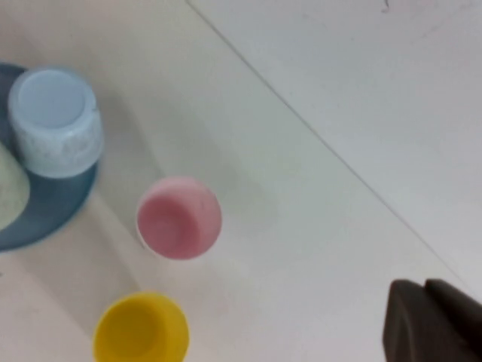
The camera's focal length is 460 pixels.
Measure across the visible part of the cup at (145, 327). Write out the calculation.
Actual size ≈ 7.3 cm
Endpoints: (96, 327), (187, 327)
Size in pixels = 187 - 96 = 91 px
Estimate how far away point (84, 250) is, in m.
0.447
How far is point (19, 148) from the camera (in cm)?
35.2
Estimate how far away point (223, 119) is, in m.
0.529
